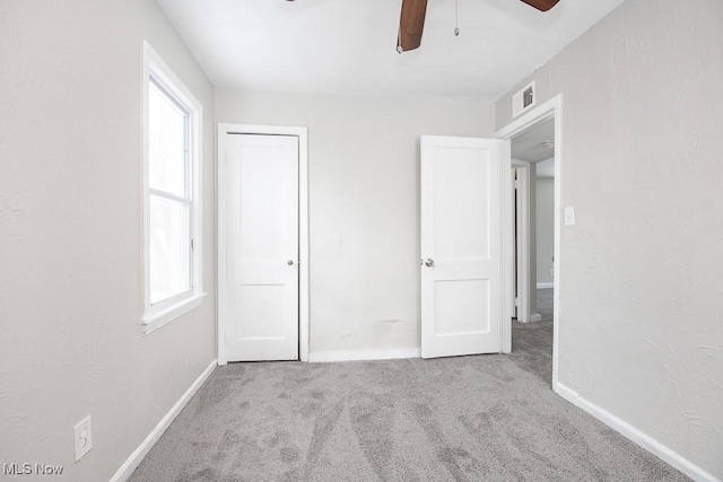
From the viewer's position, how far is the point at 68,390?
110 cm

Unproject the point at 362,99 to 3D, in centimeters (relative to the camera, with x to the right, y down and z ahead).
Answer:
(1, -128, 288)

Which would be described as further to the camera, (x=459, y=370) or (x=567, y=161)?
(x=459, y=370)

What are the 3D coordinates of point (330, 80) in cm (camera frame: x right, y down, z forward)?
(-26, -132, 261)

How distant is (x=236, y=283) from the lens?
2764 mm

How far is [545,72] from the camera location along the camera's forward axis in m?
2.33

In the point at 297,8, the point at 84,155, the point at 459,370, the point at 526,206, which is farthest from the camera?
the point at 526,206

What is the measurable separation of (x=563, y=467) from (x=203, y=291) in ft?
8.11

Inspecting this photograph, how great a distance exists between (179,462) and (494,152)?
3.14 meters

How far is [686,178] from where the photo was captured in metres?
1.45

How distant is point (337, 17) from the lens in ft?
6.14

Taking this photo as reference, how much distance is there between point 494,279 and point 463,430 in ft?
4.89

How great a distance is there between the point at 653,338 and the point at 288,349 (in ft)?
8.15

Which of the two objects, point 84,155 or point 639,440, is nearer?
point 84,155

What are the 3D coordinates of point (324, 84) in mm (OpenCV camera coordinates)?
(-309, -1320, 2666)

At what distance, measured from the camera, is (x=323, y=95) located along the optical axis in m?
2.84

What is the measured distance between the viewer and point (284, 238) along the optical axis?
2.81 metres

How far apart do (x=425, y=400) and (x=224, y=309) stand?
1.79 m

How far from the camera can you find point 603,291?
1.88 meters

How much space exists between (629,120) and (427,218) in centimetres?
146

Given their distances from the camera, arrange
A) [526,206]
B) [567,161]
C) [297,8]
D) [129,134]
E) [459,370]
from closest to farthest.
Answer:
[129,134] → [297,8] → [567,161] → [459,370] → [526,206]

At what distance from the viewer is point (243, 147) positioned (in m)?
2.76

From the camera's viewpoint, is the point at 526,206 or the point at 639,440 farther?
the point at 526,206
